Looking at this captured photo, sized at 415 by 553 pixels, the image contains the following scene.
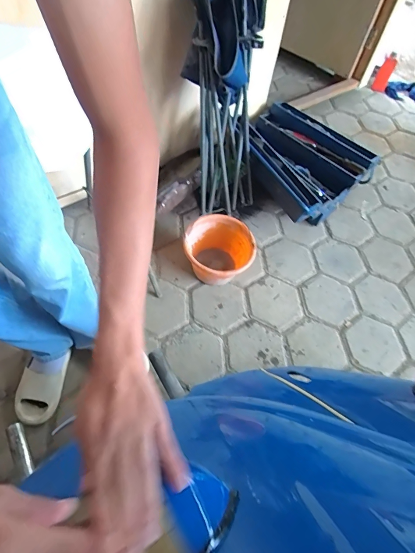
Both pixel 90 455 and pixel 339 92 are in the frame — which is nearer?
pixel 90 455

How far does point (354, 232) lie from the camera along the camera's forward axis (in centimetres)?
141.2

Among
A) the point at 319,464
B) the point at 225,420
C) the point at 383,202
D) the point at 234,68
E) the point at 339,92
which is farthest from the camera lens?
the point at 339,92

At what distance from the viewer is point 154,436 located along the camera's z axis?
33.5cm

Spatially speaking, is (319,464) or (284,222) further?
(284,222)

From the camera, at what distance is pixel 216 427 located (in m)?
0.610

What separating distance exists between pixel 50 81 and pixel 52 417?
35.46 inches

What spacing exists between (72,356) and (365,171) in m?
1.261

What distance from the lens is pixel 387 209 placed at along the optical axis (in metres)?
1.488

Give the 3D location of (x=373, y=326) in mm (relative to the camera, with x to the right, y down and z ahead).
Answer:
(568, 170, 1191)

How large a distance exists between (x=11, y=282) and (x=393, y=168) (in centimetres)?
170.6

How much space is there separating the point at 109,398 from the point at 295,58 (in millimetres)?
2304

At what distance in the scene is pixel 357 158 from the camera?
1.385 metres

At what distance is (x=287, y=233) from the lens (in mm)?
1393

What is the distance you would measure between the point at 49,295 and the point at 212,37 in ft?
2.680

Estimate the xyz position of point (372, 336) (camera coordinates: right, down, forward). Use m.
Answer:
(0.558, 0.202, 1.175)

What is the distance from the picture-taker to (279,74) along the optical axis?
6.660 ft

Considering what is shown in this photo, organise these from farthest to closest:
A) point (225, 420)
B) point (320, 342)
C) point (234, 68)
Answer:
point (320, 342)
point (234, 68)
point (225, 420)

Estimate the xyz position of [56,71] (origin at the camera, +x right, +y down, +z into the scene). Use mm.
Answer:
(-385, -523, 854)

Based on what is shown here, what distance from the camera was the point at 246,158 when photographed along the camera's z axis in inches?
50.17

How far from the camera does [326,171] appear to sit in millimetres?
1422

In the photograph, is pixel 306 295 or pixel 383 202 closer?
pixel 306 295

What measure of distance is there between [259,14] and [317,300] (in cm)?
90.7
